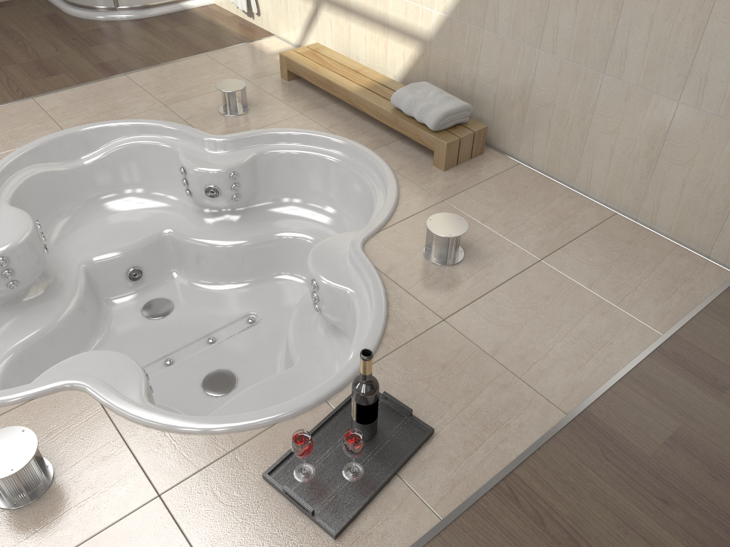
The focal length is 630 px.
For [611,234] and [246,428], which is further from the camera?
[611,234]

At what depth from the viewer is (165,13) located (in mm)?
4301

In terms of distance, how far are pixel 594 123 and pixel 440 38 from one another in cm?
88

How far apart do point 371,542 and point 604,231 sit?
1555 mm

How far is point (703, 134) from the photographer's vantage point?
2178 millimetres

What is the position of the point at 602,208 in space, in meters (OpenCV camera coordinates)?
(0.97, -0.27, 2.58)

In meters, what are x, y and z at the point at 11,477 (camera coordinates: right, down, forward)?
(-0.84, 0.48, 1.50)

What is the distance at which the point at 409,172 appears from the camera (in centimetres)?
278

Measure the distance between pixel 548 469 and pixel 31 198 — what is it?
8.07 ft

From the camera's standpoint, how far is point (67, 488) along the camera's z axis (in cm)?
158

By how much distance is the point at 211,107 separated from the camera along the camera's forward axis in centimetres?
323

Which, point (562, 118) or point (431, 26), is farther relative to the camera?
point (431, 26)

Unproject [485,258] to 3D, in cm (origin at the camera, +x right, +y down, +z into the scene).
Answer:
(44, -6, 232)

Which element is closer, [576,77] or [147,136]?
[576,77]

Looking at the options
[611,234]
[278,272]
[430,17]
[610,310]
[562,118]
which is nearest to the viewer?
[610,310]

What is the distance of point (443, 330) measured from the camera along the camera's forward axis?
2.03m

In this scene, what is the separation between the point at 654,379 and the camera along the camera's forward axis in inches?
74.3

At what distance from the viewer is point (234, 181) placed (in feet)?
9.61

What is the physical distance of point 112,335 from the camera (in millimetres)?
2863

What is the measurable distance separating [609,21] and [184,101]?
2.07m

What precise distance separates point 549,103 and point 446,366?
1320mm

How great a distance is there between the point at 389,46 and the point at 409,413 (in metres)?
2.16

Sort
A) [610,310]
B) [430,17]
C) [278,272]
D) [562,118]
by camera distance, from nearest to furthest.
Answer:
1. [610,310]
2. [562,118]
3. [430,17]
4. [278,272]
